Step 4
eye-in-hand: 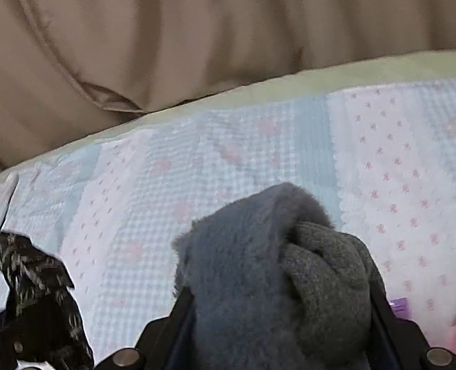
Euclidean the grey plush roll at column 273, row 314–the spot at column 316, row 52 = 766 millimetres
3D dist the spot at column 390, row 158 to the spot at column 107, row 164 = 604 millimetres
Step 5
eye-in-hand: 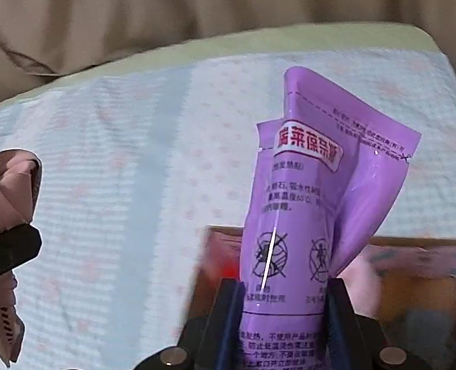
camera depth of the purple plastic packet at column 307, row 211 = 99 millimetres
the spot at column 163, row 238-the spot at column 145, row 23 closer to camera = the spot at column 163, row 238
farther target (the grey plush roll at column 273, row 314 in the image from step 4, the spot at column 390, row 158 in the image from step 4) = the spot at column 390, row 158 in the image from step 4
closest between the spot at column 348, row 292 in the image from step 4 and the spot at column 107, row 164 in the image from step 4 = the spot at column 348, row 292 in the image from step 4
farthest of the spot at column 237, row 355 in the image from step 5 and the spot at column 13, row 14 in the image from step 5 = the spot at column 13, row 14 in the image from step 5
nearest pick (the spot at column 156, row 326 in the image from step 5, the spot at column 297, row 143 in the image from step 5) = the spot at column 297, row 143 in the image from step 5
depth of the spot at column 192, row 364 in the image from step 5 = 74 millimetres
